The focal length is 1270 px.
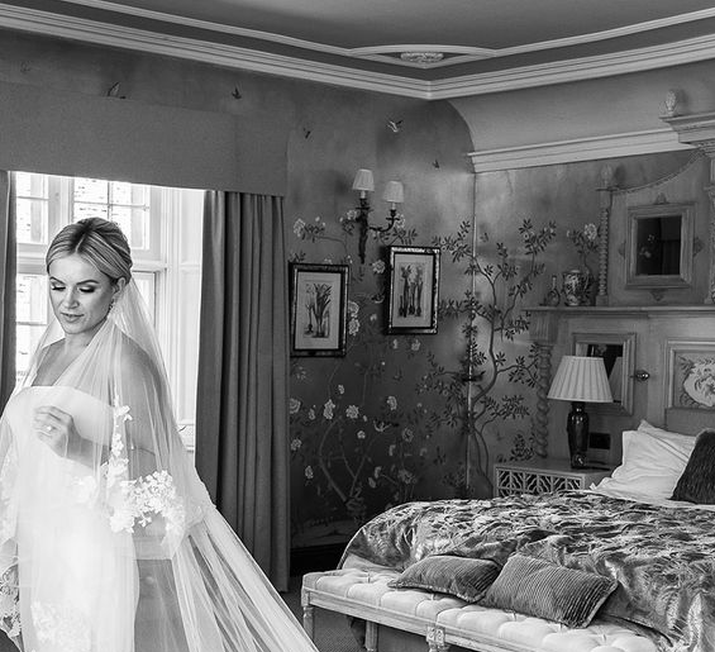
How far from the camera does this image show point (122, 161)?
260 inches

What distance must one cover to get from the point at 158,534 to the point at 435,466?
5562mm

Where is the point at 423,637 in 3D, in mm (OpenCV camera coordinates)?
(283, 1339, 5420)

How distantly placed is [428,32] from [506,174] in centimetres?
183

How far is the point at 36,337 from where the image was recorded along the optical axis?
264 inches

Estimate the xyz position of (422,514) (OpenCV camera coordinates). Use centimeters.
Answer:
(29, 85, 569)

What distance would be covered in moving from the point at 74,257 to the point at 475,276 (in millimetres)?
5750

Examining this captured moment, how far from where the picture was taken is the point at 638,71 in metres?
7.13

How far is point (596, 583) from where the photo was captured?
4.63m

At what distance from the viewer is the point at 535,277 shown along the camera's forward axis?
8.30 metres

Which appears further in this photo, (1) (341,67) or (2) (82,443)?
(1) (341,67)

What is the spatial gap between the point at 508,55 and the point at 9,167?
2.87 m

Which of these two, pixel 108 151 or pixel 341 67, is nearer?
pixel 108 151

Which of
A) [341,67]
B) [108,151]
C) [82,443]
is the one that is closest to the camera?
[82,443]

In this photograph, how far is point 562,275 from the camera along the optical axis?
26.6ft

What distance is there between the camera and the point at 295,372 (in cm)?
768

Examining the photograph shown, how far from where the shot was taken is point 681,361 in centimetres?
730

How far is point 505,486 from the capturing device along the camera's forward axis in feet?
25.4

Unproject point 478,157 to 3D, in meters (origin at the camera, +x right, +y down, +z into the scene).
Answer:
(0.82, -1.13, 8.58)

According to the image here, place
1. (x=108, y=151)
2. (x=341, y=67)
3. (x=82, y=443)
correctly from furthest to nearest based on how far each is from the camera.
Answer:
(x=341, y=67)
(x=108, y=151)
(x=82, y=443)

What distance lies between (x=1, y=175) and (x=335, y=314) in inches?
94.5

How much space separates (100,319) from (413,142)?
5439 millimetres

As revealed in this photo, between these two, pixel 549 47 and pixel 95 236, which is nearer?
pixel 95 236
